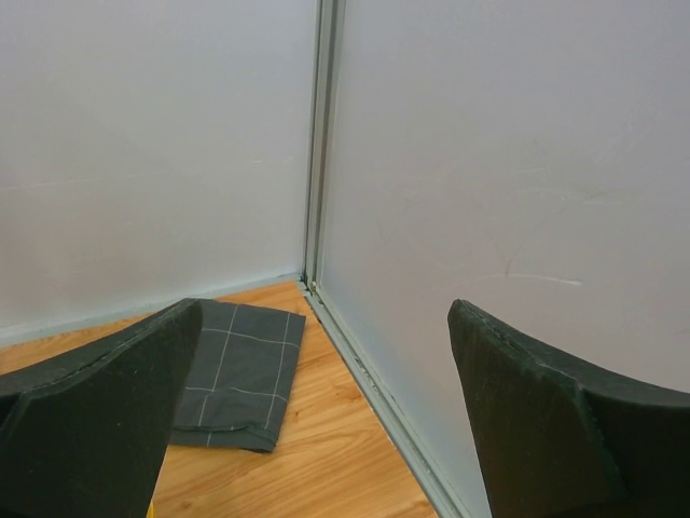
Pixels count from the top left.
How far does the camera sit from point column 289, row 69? 62.1 cm
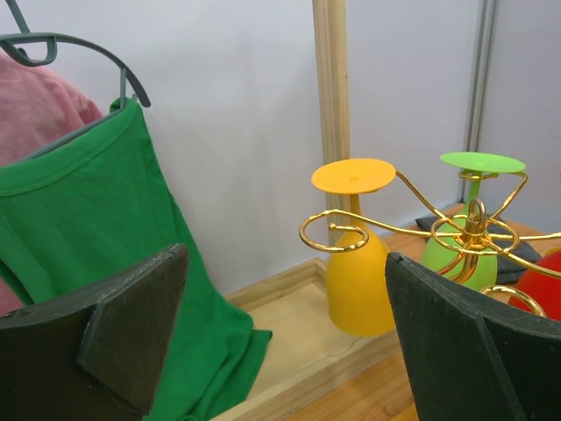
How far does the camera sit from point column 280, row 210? 71.6 cm
